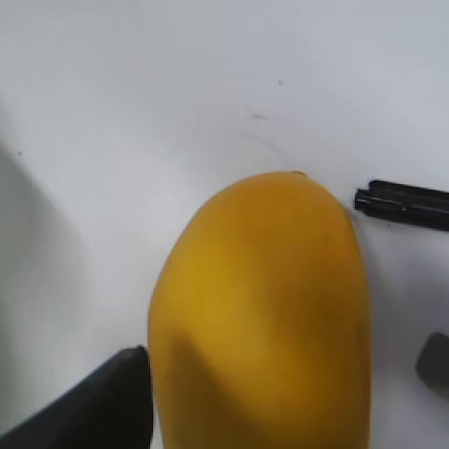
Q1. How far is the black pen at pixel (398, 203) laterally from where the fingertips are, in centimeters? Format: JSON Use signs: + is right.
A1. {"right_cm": 3.4}

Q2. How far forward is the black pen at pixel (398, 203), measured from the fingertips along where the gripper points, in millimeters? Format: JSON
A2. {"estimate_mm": 75}

